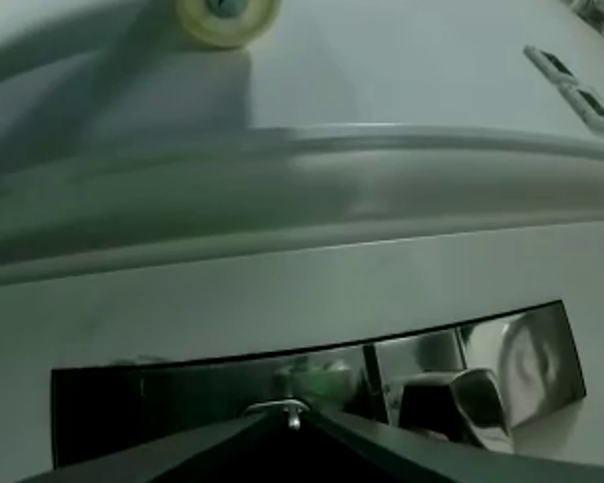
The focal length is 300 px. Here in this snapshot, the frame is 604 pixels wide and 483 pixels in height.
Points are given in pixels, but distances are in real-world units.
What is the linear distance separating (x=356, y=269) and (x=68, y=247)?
0.634ft

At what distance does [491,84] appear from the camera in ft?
1.127

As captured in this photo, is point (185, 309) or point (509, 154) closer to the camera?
point (185, 309)

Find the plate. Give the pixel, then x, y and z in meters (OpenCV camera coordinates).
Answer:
(179,398), at (-0.057, 0.074, 0.123)

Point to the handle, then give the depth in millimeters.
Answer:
(481, 402), 93 millimeters

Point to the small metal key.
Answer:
(283, 410)

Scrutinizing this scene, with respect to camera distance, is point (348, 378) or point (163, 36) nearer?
point (348, 378)

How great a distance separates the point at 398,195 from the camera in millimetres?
211

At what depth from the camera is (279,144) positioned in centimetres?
22.6

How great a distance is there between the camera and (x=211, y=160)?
0.714ft

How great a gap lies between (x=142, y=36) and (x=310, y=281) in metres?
0.429

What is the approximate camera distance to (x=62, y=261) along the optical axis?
16.9 centimetres

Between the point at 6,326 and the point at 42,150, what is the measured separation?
19.3cm

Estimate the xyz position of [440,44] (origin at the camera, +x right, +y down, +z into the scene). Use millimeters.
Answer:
(202, -288, 382)

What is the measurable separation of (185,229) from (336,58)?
11.04 inches

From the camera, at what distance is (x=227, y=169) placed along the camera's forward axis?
21.3cm

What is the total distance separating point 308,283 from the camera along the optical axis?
166 millimetres

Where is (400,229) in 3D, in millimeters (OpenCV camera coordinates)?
(67, -9, 200)

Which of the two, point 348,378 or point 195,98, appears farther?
point 195,98

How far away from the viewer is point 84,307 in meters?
0.150
